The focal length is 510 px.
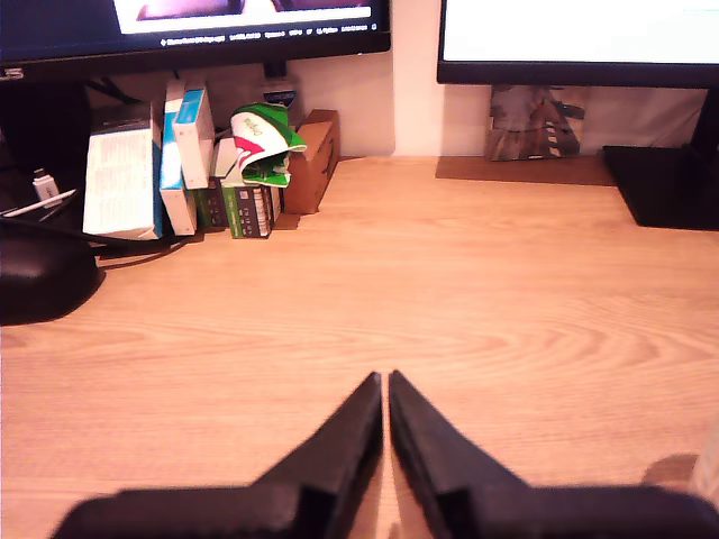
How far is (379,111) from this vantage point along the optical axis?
0.570 meters

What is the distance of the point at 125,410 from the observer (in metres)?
0.278

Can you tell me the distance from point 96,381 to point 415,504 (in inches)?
10.39

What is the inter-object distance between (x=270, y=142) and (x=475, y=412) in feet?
0.875

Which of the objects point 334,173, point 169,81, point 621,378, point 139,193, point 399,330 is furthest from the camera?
point 334,173

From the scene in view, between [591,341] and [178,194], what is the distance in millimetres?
310

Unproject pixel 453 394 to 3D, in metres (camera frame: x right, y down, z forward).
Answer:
(0.046, 0.065, 0.285)

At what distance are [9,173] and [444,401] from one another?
46.1 cm

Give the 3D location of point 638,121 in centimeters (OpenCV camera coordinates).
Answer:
(29.5, -17.6, 56.6)

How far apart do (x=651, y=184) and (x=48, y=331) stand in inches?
20.71

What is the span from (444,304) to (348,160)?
292 millimetres

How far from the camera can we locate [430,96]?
555mm

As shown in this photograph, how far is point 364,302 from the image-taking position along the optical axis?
1.170 ft

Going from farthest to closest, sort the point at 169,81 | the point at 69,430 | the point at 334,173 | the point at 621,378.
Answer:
the point at 334,173 → the point at 169,81 → the point at 621,378 → the point at 69,430

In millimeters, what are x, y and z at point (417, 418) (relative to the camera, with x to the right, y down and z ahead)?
(9, 28, 104)

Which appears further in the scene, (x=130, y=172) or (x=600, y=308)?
(x=130, y=172)

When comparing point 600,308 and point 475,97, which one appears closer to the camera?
point 600,308

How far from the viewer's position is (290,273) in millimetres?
390

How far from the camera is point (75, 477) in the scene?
244 mm

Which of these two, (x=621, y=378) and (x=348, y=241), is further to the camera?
(x=348, y=241)

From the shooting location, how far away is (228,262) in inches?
15.90

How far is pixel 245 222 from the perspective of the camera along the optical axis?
0.424 metres

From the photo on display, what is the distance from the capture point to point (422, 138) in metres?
0.584
